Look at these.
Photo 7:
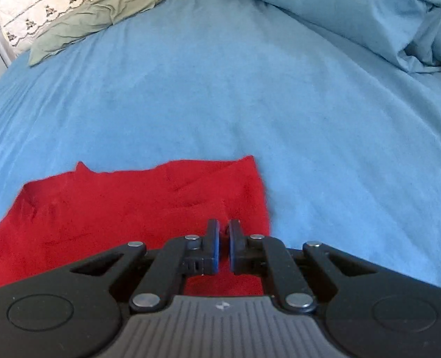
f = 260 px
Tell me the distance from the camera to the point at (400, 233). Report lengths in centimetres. about 13.4 cm
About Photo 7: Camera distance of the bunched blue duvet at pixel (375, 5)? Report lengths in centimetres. about 21.9 cm
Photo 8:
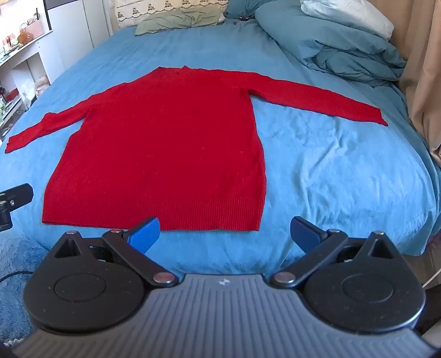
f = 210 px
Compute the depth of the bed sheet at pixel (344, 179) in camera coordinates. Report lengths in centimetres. about 27.7 cm
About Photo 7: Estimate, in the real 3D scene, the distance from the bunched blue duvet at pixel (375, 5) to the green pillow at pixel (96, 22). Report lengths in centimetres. about 92.9 cm
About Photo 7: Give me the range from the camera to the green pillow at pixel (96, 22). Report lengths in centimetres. about 76.2 cm
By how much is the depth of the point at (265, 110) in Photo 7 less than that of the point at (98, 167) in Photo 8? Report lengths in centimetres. 8.5 cm
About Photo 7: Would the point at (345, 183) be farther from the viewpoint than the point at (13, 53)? no
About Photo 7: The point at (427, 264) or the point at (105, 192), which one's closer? the point at (427, 264)
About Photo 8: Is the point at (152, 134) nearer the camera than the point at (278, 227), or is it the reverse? the point at (278, 227)
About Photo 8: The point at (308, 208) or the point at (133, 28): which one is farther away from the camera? the point at (133, 28)
